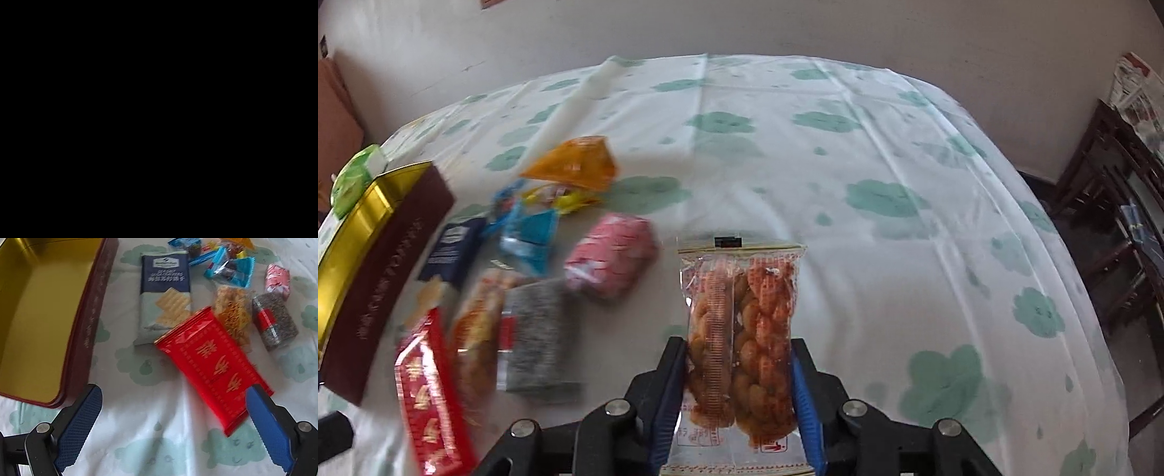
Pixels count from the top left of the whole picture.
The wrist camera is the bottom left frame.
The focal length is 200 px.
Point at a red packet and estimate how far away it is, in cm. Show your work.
Pixel: (213, 368)
Endpoints: (193, 387), (241, 349)
Apparent size = √((241 - 193)² + (387 - 349)²) = 61 px
Real size ≈ 5.4 cm
Depth = focal length × real size / apparent size = 200 × 5.4 / 61 = 17.7 cm
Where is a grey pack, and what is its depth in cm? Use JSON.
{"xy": [273, 321], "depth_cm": 18.8}
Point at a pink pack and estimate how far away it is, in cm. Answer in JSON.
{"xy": [277, 277], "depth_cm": 21.8}
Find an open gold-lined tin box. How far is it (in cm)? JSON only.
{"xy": [24, 310], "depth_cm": 19.9}
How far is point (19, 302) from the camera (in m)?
0.202
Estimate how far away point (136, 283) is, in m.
0.226
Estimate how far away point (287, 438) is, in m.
0.063
